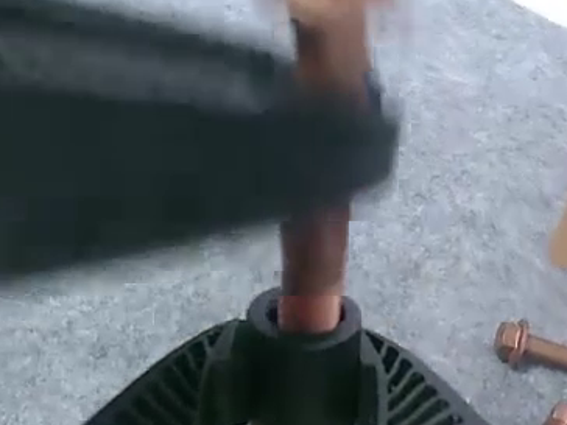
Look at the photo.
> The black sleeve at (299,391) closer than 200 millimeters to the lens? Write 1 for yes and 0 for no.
1
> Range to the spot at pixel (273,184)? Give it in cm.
Roughly 8 centimeters
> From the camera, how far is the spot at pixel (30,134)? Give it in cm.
Roughly 7 centimeters
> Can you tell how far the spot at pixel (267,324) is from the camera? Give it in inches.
Roughly 5 inches
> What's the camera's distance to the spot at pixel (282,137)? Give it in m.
Roughly 0.08 meters
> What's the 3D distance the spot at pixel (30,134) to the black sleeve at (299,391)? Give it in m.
Roughly 0.07 meters
